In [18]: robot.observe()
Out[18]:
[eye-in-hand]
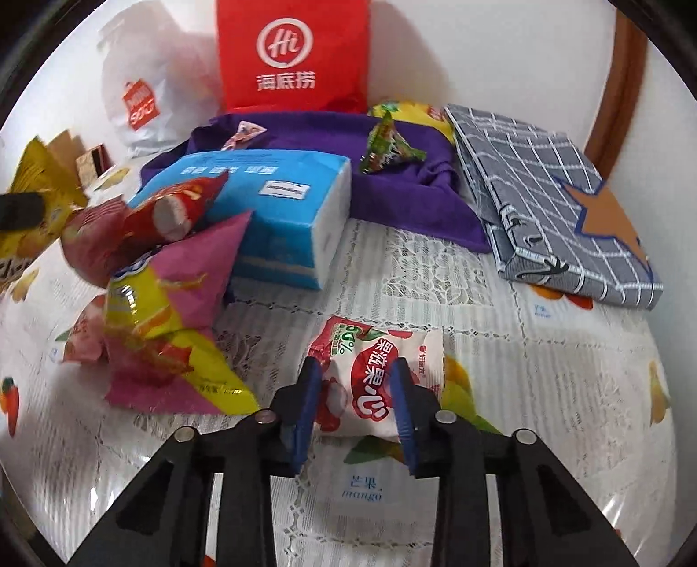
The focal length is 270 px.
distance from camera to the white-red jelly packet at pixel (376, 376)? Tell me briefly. Estimated at 10.6 cm.
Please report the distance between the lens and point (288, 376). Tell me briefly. Somewhere near 13.2 cm.
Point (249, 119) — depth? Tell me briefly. About 35.3 cm.
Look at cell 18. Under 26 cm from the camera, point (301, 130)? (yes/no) no
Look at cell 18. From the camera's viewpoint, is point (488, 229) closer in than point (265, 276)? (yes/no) no
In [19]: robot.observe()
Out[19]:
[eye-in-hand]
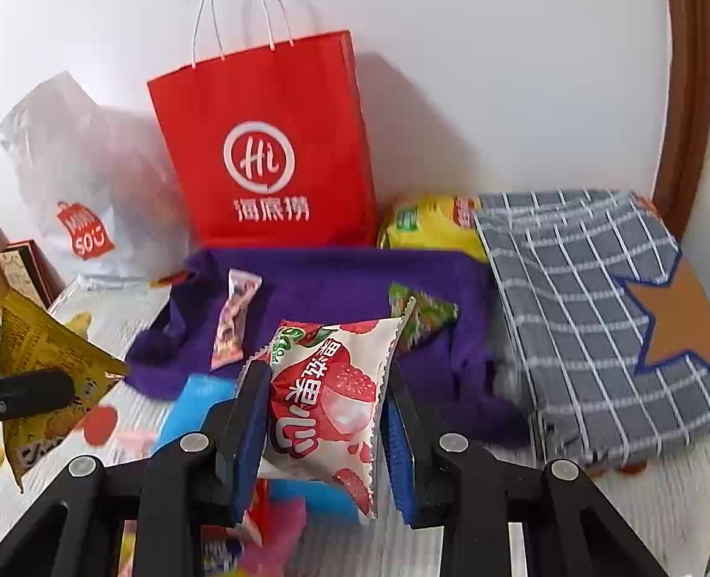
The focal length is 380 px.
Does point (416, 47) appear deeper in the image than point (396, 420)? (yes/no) yes
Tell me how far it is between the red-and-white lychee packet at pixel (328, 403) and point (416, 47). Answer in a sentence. They're about 43.2 cm apart.
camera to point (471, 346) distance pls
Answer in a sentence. The camera is 30.5 cm from point (471, 346).
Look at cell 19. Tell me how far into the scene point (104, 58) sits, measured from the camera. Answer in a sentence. The camera is 38.8 cm from point (104, 58).
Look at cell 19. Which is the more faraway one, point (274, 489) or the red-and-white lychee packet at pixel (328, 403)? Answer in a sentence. Point (274, 489) is further away.
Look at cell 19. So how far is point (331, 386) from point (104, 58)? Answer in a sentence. They're about 58.7 cm apart.
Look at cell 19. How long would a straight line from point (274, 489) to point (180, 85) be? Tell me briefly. About 38.7 cm, straight-line.
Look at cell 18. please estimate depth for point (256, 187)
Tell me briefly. About 14.1 cm from the camera.
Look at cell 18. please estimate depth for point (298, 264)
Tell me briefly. 15.0 cm from the camera.
